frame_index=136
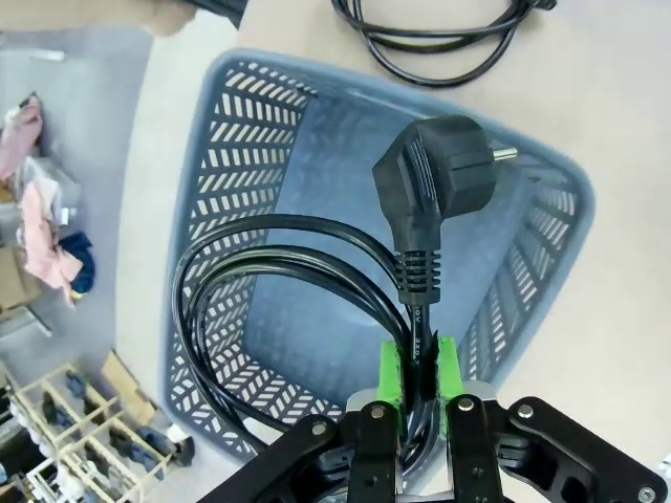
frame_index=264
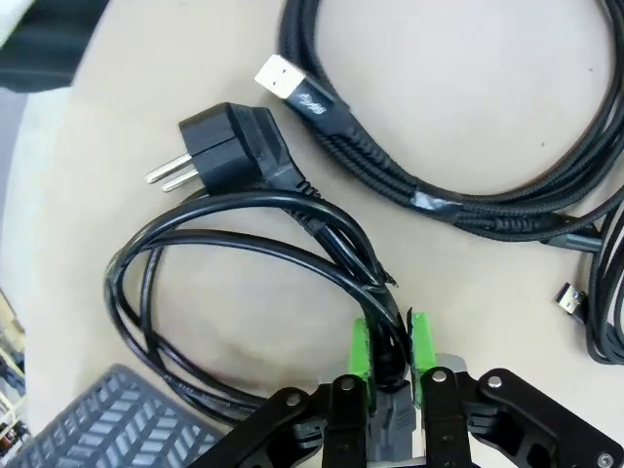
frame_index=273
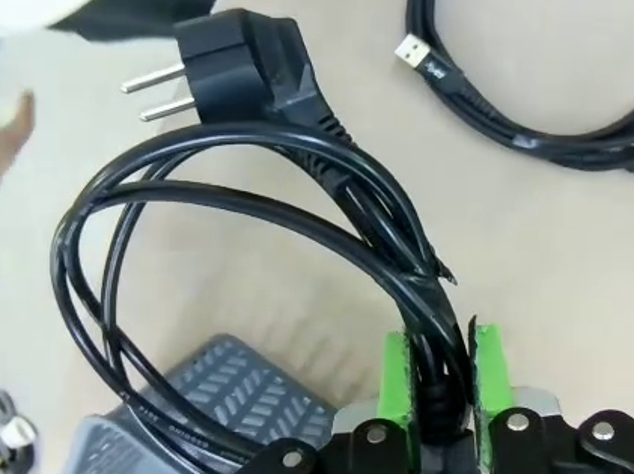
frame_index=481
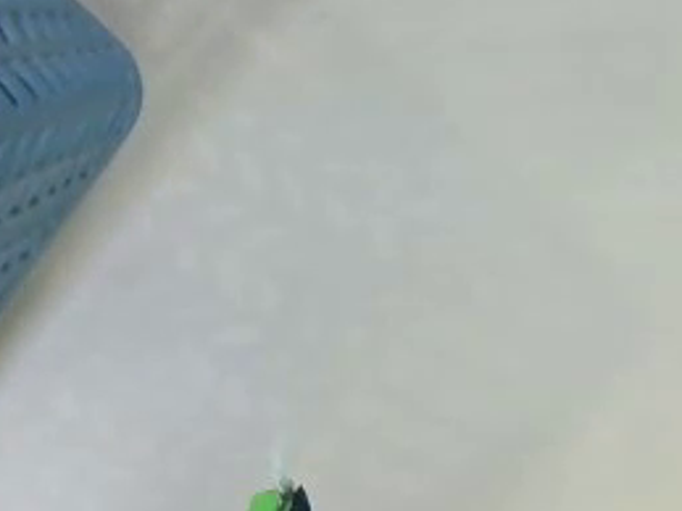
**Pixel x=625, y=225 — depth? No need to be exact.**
11 in or so.

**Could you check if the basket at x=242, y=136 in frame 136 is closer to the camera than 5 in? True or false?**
False

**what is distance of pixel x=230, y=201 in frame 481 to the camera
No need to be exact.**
Roughly 11 in from the viewpoint.

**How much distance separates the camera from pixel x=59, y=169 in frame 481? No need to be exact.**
Roughly 9 in from the viewpoint.

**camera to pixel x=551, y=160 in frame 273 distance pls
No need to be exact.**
Roughly 10 in from the viewpoint.

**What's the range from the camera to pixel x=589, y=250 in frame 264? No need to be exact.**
I'd estimate 5 in.

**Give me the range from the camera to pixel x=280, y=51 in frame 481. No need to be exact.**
11 in or so.

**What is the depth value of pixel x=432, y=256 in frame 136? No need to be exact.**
Roughly 5 in.

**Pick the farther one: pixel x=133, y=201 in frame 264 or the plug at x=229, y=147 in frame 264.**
Pixel x=133, y=201 in frame 264 is further away.

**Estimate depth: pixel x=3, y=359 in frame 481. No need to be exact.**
Somewhere near 13 in.

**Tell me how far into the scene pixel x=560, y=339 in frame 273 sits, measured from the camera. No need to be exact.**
That's 11 in.

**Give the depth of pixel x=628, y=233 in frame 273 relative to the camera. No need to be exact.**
Maybe 10 in.

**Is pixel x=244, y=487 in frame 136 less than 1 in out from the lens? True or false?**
False

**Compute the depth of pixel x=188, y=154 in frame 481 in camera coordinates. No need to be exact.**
Its depth is about 11 in.

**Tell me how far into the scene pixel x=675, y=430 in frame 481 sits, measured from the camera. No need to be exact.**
About 11 in.

